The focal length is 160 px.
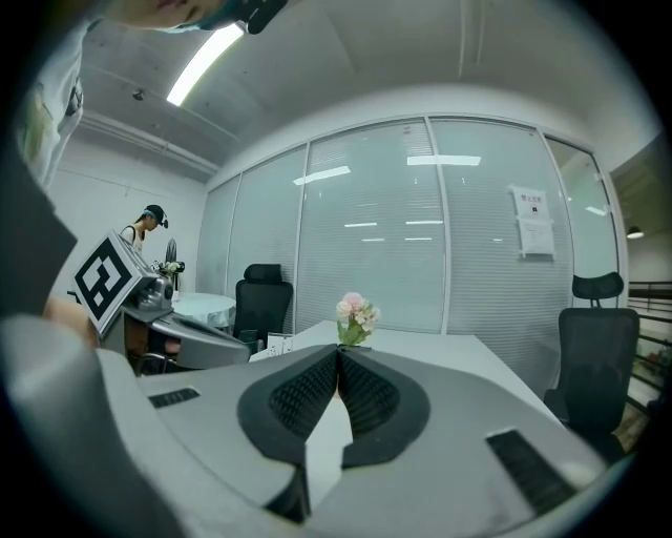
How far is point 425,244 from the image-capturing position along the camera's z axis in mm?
917

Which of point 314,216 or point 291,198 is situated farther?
point 291,198

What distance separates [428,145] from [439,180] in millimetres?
328

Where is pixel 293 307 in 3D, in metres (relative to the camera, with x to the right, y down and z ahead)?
(-0.360, 0.352, 1.287)

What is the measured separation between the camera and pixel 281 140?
61.27 inches

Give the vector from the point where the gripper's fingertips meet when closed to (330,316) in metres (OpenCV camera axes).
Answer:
(-0.037, 0.330, 1.044)

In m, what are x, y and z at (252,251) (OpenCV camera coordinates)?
(-0.891, -0.150, 1.569)

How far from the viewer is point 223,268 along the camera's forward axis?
1820 millimetres

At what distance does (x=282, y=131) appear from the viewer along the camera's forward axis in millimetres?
1574

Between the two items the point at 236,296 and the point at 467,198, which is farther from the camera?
the point at 236,296

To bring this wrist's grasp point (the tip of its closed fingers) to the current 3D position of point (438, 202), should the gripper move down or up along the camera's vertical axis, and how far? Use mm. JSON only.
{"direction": "up", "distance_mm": 470}

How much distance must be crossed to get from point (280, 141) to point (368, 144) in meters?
1.141

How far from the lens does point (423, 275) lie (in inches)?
35.91

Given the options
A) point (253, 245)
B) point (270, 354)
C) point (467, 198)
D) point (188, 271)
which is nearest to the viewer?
point (270, 354)

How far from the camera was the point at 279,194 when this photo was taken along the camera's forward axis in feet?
4.808

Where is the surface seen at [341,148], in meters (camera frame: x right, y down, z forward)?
(0.051, -1.042, 1.219)

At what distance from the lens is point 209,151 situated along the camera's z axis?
2158mm

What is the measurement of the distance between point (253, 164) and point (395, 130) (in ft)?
5.601

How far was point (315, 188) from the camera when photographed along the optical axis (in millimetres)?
1291

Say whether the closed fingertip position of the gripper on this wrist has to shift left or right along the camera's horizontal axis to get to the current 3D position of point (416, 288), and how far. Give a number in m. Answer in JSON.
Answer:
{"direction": "right", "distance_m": 0.511}

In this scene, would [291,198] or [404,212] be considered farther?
[291,198]

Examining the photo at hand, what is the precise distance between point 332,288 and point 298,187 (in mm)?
978

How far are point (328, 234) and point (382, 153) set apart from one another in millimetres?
784

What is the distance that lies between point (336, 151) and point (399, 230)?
924 millimetres

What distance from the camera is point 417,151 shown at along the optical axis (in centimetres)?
95.7

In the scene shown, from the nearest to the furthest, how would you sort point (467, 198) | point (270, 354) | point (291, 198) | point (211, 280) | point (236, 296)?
point (270, 354)
point (467, 198)
point (236, 296)
point (291, 198)
point (211, 280)

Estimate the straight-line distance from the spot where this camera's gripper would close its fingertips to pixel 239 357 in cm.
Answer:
10.8
